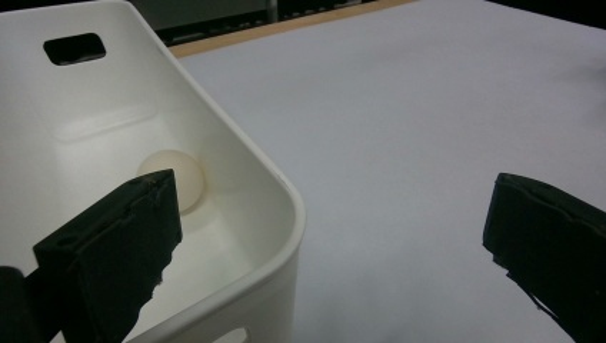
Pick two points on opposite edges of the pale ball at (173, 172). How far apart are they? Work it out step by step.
Physical size ~ 4.1 cm
Edges: (153, 154), (200, 197)
Apparent size = sqrt((200 - 153)**2 + (197 - 154)**2) = 64 px
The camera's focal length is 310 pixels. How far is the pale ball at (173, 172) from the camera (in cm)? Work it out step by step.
Distance = focal length * physical size / apparent size = 310 * 4.1 / 64 = 19.9 cm
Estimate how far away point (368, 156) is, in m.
0.253
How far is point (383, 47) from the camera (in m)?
0.419
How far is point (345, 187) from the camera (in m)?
0.226
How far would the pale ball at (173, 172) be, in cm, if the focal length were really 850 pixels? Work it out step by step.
Distance = focal length * physical size / apparent size = 850 * 4.1 / 64 = 54.5 cm
